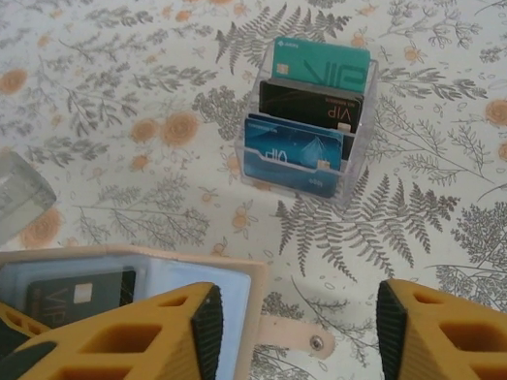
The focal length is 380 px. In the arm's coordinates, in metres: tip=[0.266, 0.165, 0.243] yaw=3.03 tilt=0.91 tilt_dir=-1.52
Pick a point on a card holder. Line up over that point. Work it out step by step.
Card holder: at (326, 183)
Spot straight below the gripper: (360, 326)
Gap right in the image ~ -0.020 m
Gap up in the image ~ 0.112 m
Image right, in the arm's axes = (cos(yaw), sin(yaw)) = (cos(3.03), sin(3.03)) = (-0.994, 0.111)
Image up, in the arm's axes = (-sin(yaw), cos(yaw)) = (-0.111, -0.994)
Move = gap right * image right + gap up * image up = -0.020 * (-0.994, 0.111) + 0.112 * (-0.111, -0.994) = (0.007, -0.114) m
New position = tip + move = (0.266, 0.165) + (0.007, -0.114) = (0.273, 0.051) m
Length of the move = sqrt(0.007**2 + (-0.114)**2) = 0.114 m
Already lined up (within 0.02 m)? 0.114 >= 0.02, so no
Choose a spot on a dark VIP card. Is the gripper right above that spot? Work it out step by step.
Dark VIP card: at (58, 301)
Spot straight below the gripper: (360, 326)
Gap right in the image ~ -0.157 m
Gap up in the image ~ 0.011 m
Image right, in the arm's axes = (cos(yaw), sin(yaw)) = (cos(3.03), sin(3.03)) = (-0.994, 0.111)
Image up, in the arm's axes = (-sin(yaw), cos(yaw)) = (-0.111, -0.994)
Move = gap right * image right + gap up * image up = -0.157 * (-0.994, 0.111) + 0.011 * (-0.111, -0.994) = (0.155, -0.028) m
New position = tip + move = (0.266, 0.165) + (0.155, -0.028) = (0.421, 0.137) m
Length of the move = sqrt(0.155**2 + (-0.028)**2) = 0.158 m
Lined up (within 0.02 m)? 0.158 >= 0.02, so no
